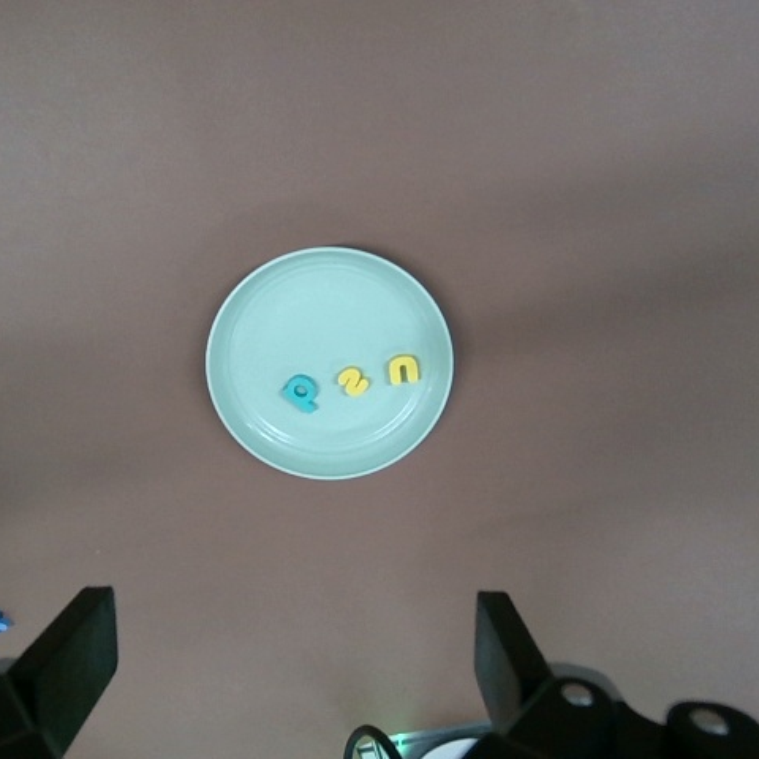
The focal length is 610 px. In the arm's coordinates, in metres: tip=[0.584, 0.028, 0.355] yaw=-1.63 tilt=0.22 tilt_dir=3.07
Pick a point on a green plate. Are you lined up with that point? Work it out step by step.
Green plate: pixel (307, 309)
Where the gripper would land: (325, 310)
Error right in the image ~ -0.014 m
Error up in the image ~ 0.001 m
Image right, in the arm's axes = (cos(yaw), sin(yaw)) = (cos(-1.63), sin(-1.63)) = (-0.059, -0.998)
Image up, in the arm's axes = (-sin(yaw), cos(yaw)) = (0.998, -0.059)
Move = error right * image right + error up * image up = -0.014 * (-0.059, -0.998) + 0.001 * (0.998, -0.059) = (0.002, 0.014) m
Goal = tip + move = (0.584, 0.028) + (0.002, 0.014) = (0.586, 0.042) m
Length of the move = sqrt(0.002**2 + 0.014**2) = 0.014 m
Lined up (within 0.02 m)? 0.014 < 0.02, so yes
